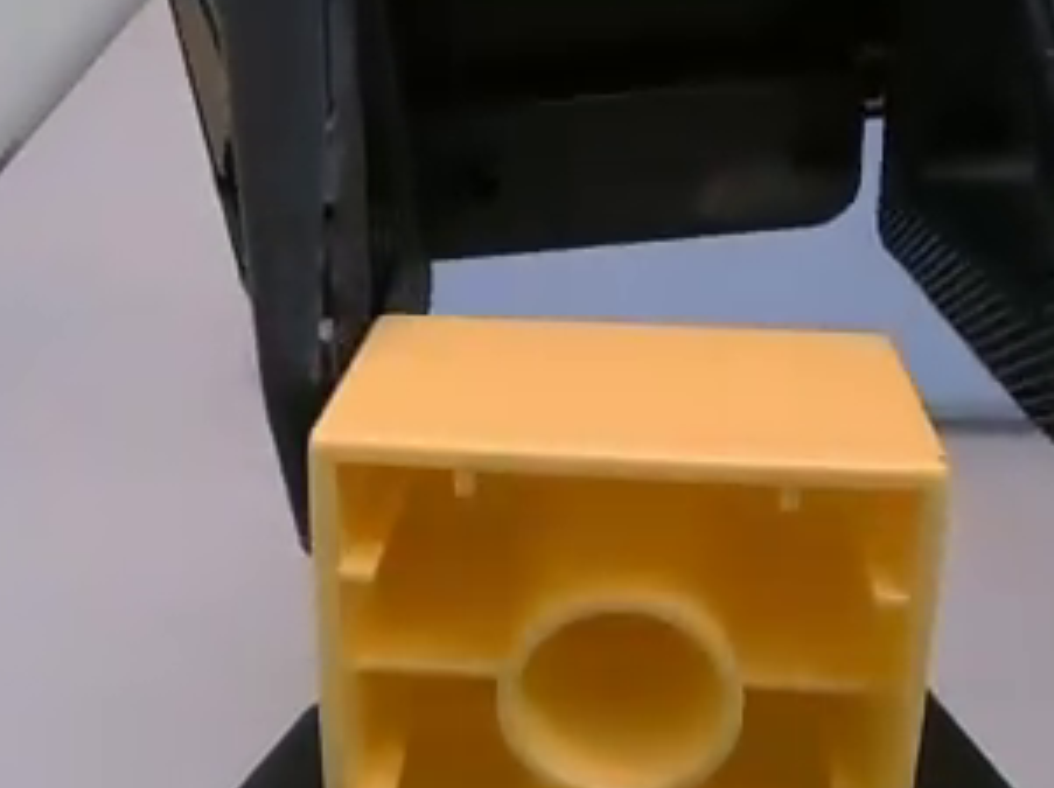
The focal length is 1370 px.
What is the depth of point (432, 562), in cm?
7.5
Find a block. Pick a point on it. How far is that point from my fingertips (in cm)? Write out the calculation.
Where the fingertips would meet: at (611, 768), depth ≈ 9.5 cm
Block: at (632, 555), depth ≈ 7.4 cm
Ahead = object depth − fingertip depth = 7.4 − 9.5 = -2.1 cm
Right of the fingertips ≈ 0.1 cm
Down from the fingertips ≈ -1.9 cm
Total distance = √(ahead² + right² + down²) = √((-2.1)² + 0.1² + (-1.9)²) = 2.8 cm
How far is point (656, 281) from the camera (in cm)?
58.4
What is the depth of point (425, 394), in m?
0.076
